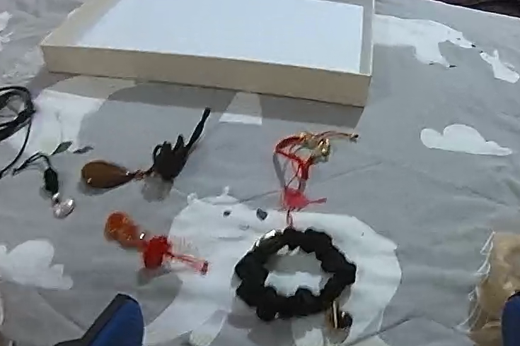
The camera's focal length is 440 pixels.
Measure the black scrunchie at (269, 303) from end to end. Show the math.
Physical size ≈ 5.7 cm
Edge pixels: (259, 242), (327, 310)
Apparent size = √((327 − 259)² + (310 − 242)²) = 96 px
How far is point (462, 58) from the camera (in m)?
0.45
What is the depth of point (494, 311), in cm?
23.3
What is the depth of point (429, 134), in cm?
36.2
